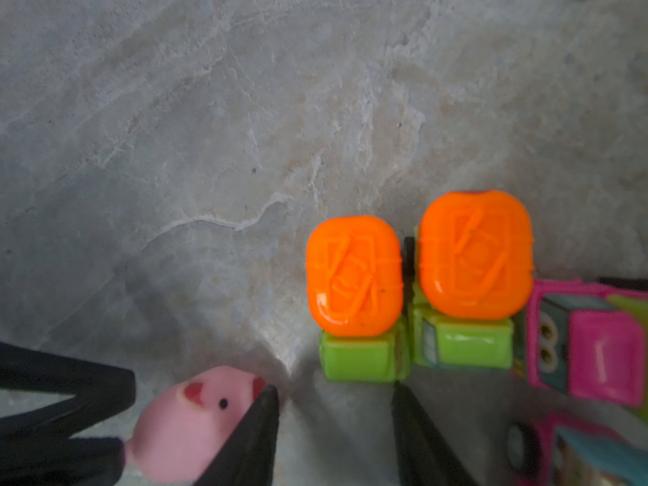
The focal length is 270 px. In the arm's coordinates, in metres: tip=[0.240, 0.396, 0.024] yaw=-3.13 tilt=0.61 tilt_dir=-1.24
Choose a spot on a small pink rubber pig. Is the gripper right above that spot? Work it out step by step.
Small pink rubber pig: at (189, 420)
Going straight down, the gripper lands at: (337, 390)
Offset right in the picture ≈ -0.044 m
Offset up in the picture ≈ -0.003 m
Picture right, in the arm's axes = (cos(yaw), sin(yaw)) = (cos(-3.13), sin(-3.13)) = (-1.000, -0.012)
Picture up, in the arm's axes = (-sin(yaw), cos(yaw)) = (0.012, -1.000)
Move = offset right × picture right + offset up × picture up = -0.044 × (-1.000, -0.012) + (-0.003) × (0.012, -1.000) = (0.044, 0.004) m
New position = tip + move = (0.240, 0.396) + (0.044, 0.004) = (0.284, 0.400) m
Length of the move = √(0.044² + 0.004²) = 0.044 m
Lined up (within 0.02 m)? 0.044 ≥ 0.02, so no
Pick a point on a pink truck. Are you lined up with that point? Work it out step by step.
Pink truck: at (580, 344)
Going straight down, the gripper lands at: (337, 390)
Offset right in the picture ≈ 0.064 m
Offset up in the picture ≈ 0.025 m
Picture right, in the arm's axes = (cos(yaw), sin(yaw)) = (cos(-3.13), sin(-3.13)) = (-1.000, -0.012)
Picture up, in the arm's axes = (-sin(yaw), cos(yaw)) = (0.012, -1.000)
Move = offset right × picture right + offset up × picture up = 0.064 × (-1.000, -0.012) + 0.025 × (0.012, -1.000) = (-0.064, -0.026) m
New position = tip + move = (0.240, 0.396) + (-0.064, -0.026) = (0.176, 0.370) m
Length of the move = √((-0.064)² + (-0.026)²) = 0.069 m
Lined up (within 0.02 m)? 0.069 ≥ 0.02, so no
